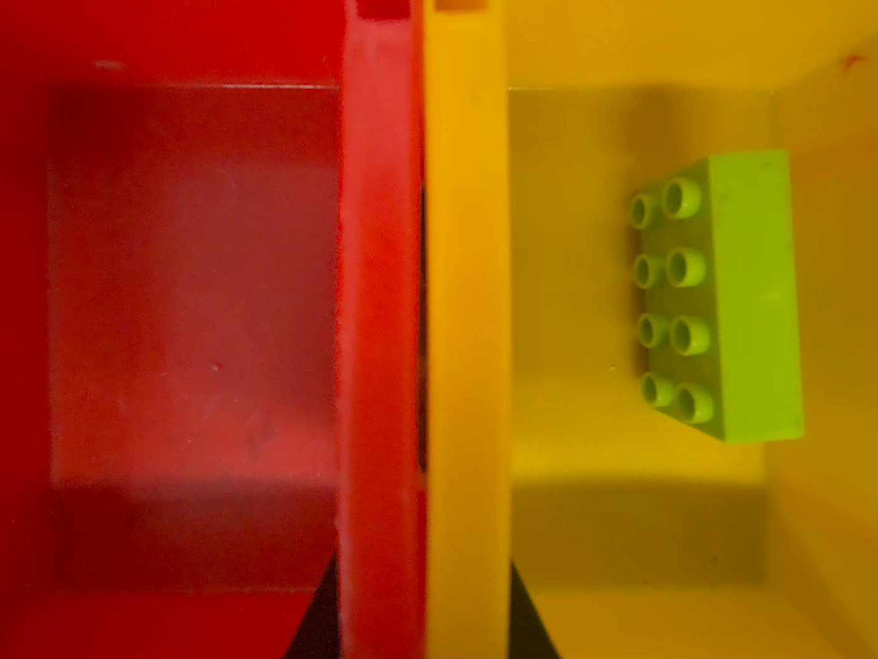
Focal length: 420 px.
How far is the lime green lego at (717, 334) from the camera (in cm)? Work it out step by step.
Physical size: about 6.5 cm
Endpoints: (707, 158), (723, 440)
Size in pixels = sqrt((723 - 707)^2 + (440 - 158)^2) = 282 px
Depth = focal length * physical size / size in pixels = 420 * 6.5 / 282 = 9.7 cm
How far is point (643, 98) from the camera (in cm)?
12.6
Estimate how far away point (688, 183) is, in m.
0.106
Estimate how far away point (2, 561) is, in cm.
11.7
